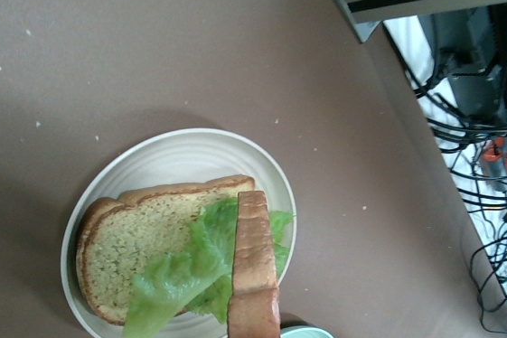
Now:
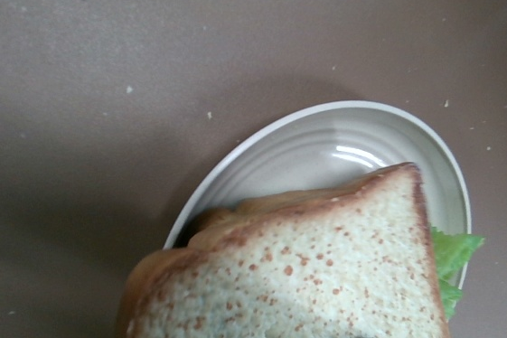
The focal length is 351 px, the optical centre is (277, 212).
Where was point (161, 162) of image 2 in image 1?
[63, 169]
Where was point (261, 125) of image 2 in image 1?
[135, 142]
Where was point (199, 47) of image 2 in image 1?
[85, 94]
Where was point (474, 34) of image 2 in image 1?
[292, 75]
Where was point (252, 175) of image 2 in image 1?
[129, 176]
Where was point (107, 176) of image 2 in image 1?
[24, 179]
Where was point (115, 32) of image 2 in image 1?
[24, 88]
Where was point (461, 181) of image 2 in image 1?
[282, 175]
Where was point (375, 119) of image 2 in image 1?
[214, 138]
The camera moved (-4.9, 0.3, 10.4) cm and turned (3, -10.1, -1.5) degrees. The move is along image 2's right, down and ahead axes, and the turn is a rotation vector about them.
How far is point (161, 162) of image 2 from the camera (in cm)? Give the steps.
Same point in image 1: (63, 169)
Lens distortion: small
Without the rotation = (63, 169) rotated by (-3, 10.1, 1.5) degrees = (142, 186)
Shift in y = 186 - 162 = 24 px
Pixels from centre = 186 - 212 = -26 px
Depth = (focal length * move down - pixels from centre * move ahead) / shift = (351 * 0.3 - (-26) * 10.4) / 24 = (105.3 - (-270.4)) / 24 = 375.7 / 24 = 15.7 cm
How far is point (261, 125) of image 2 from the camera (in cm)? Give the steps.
Same point in image 1: (135, 142)
Lens distortion: small
Without the rotation = (135, 142) rotated by (-3, 10.1, 1.5) degrees = (205, 161)
Shift in x = 205 - 261 = -56 px
Pixels from centre = 205 - 277 = -72 px
Depth = (focal length * move right - pixels from centre * move ahead) / shift = (351 * (-4.9) - (-72) * 10.4) / (-56) = (-1719.9 - (-748.8)) / (-56) = -971.1 / (-56) = 17.3 cm
